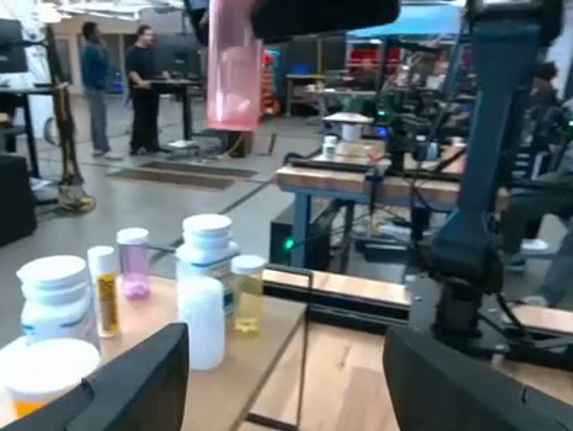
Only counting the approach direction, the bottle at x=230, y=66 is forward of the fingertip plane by 0.11 m.
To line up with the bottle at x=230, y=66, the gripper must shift left.
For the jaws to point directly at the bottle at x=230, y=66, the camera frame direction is up.
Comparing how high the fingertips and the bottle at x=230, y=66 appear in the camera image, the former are lower.
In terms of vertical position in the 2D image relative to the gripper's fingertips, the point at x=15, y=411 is further down.
